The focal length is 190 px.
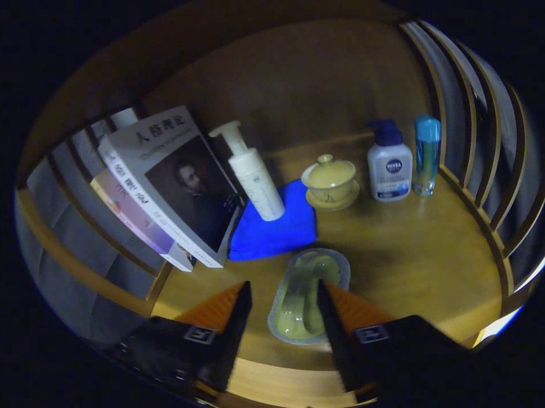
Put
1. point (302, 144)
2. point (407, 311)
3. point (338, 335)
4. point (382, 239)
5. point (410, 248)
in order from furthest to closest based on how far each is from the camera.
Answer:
point (302, 144) > point (382, 239) > point (410, 248) > point (407, 311) > point (338, 335)

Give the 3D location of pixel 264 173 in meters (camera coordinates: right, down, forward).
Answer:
(-0.012, -0.047, 0.250)

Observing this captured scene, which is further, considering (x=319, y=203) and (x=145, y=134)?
(x=319, y=203)

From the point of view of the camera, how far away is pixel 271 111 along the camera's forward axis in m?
0.266

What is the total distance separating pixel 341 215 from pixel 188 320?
0.797 feet

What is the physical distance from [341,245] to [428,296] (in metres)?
0.134

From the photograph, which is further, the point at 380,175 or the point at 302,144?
the point at 302,144

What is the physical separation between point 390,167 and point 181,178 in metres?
0.273

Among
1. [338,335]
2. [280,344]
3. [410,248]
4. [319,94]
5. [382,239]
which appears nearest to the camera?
[338,335]

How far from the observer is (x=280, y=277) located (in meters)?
0.216

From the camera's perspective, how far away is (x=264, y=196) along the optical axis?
0.860ft

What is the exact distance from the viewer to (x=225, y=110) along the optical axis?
276 mm

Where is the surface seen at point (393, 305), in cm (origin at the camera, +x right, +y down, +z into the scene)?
(11.9, 11.7, 13.0)

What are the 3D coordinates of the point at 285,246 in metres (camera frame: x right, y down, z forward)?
(0.017, 0.065, 0.242)

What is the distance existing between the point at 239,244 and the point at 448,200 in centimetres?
32.9

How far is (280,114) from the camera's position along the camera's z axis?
267mm

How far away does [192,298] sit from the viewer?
234mm

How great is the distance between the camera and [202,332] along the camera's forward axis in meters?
0.063

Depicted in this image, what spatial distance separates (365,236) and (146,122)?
0.333 m

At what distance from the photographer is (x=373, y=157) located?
202 mm

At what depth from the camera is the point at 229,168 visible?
0.350 meters

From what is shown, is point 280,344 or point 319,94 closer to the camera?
point 280,344

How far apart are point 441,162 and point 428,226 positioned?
0.524ft
